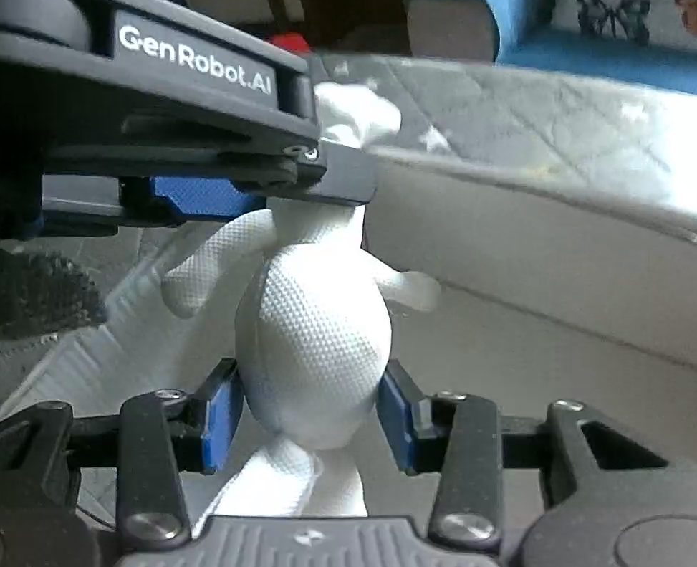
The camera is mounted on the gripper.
From the lens, the white rectangular open box at (631, 291) is about 17.6cm away.
From the lens, the spot at pixel (328, 2) is about 219.6cm away.
From the lens, the spot at pixel (291, 97) is about 10.6cm away.
From the lens, the spot at pixel (247, 105) is about 9.3cm away.
From the lens, the spot at pixel (587, 556) is about 5.2cm away.
From the lens, the spot at pixel (566, 459) is about 7.5cm away.
